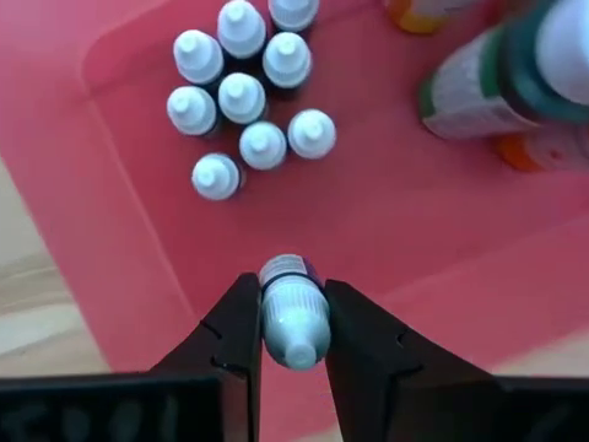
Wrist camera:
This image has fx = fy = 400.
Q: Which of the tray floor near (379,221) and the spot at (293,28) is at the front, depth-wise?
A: spot at (293,28)
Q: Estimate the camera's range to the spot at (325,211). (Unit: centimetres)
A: 19.6
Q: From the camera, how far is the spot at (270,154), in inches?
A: 6.2
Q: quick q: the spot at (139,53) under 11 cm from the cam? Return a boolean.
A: false
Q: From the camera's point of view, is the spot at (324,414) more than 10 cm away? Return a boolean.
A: true
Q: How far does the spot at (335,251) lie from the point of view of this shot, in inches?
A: 7.8
